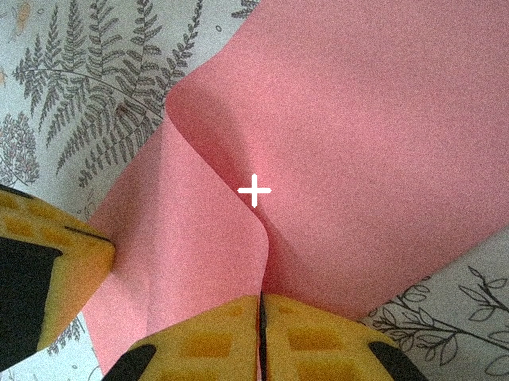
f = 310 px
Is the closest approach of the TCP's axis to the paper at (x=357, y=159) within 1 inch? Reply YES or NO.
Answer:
NO
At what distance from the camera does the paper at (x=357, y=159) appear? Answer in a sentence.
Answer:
Relative to the camera, the paper at (x=357, y=159) sits at a depth of 3.3 inches.
